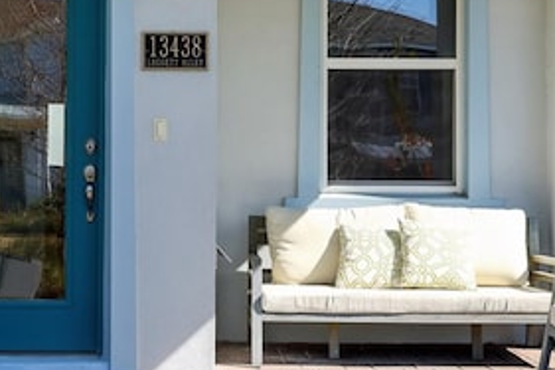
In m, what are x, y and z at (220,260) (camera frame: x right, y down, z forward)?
(-0.34, 0.45, 6.34)

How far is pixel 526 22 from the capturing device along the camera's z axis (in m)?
6.44

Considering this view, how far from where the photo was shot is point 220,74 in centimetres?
628

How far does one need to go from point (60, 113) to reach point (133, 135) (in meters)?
0.48

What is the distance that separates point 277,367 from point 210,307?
71 centimetres

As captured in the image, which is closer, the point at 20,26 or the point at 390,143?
the point at 20,26

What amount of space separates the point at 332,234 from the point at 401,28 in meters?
1.39

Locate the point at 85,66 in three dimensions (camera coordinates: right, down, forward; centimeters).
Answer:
(-95, -58, 519)

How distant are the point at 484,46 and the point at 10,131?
289cm

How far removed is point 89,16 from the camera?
5185 mm

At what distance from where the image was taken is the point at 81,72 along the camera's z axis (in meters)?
5.19

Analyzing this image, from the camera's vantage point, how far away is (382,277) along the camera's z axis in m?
5.86

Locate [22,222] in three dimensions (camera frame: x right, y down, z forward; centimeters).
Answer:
(-127, 19, 521)

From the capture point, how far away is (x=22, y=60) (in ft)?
17.1

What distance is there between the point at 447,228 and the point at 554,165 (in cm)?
84

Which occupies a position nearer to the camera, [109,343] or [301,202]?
[109,343]

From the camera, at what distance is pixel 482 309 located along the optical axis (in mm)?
5675

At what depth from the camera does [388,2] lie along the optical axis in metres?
6.53

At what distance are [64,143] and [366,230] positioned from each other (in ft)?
5.89

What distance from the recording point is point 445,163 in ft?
21.5

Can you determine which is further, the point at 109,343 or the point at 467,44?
the point at 467,44
